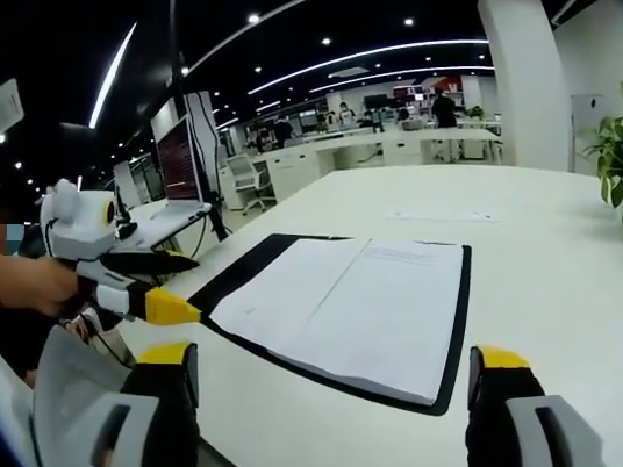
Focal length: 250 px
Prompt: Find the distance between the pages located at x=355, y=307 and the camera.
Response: 0.3 m

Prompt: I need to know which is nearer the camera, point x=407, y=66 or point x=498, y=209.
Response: point x=498, y=209

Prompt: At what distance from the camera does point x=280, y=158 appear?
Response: 2.9 m

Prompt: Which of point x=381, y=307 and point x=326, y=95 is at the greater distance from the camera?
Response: point x=326, y=95

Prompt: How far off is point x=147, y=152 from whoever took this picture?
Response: 4.5 m

